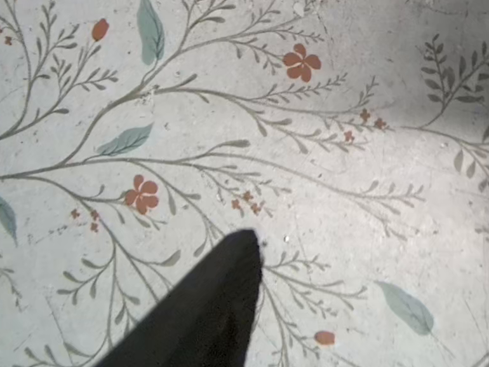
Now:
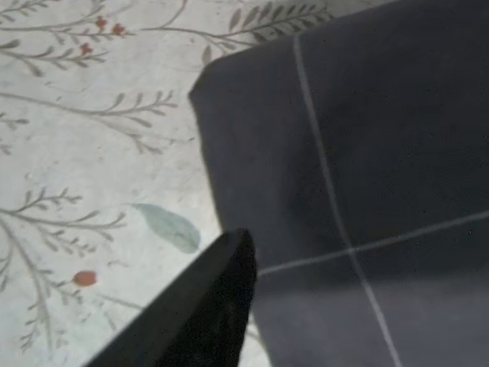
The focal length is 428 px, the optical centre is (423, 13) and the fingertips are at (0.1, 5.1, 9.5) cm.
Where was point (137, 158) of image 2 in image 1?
[384, 241]
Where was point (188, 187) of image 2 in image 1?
[428, 275]
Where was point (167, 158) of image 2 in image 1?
[411, 245]
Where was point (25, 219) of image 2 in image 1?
[278, 275]
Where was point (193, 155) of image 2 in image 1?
[437, 249]
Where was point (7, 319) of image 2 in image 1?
[252, 359]
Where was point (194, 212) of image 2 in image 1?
[430, 298]
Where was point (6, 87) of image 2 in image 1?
[275, 158]
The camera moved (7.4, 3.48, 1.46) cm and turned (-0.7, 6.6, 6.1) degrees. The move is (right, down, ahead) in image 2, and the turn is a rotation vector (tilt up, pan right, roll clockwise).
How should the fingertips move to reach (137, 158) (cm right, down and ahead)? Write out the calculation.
Same point in image 1: (384, 241)
Lens distortion: small
With the camera's turn undone = (384, 241) rotated by (0.7, -6.6, -6.1) degrees = (359, 243)
Parallax in x = 359 - 137 = 222 px
Pixels from centre = 359 - 423 = -64 px
Depth = (focal length * move right - pixels from centre * move ahead) / parallax = (428 * 7.4 - (-64) * 1.46) / 222 = (3167.2 - (-93.44)) / 222 = 3260.64 / 222 = 14.7 cm
Right of the camera: about -9.8 cm
Down from the camera: about 4.7 cm
Offset = (right, down, depth) - fingertips = (-9.8, 4.7, 14.7) - (0.1, 5.1, 9.5) = (-9.9, -0.4, 5.2) cm
Between the fingers? no
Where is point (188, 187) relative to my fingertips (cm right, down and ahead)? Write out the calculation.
Same point in image 1: (428, 275)
Lens distortion: small
With the camera's turn undone = (428, 275) rotated by (0.7, -6.6, -6.1) degrees = (406, 269)
Parallax in x = 406 - 188 = 218 px
Pixels from centre = 406 - 423 = -17 px
Depth = (focal length * move right - pixels from centre * move ahead) / parallax = (428 * 7.4 - (-17) * 1.46) / 218 = (3167.2 - (-24.82)) / 218 = 3192.02 / 218 = 14.6 cm
Right of the camera: about -8.0 cm
Down from the camera: about 5.6 cm
Offset = (right, down, depth) - fingertips = (-8.0, 5.6, 14.6) - (0.1, 5.1, 9.5) = (-8.1, 0.5, 5.1) cm
Between the fingers? no
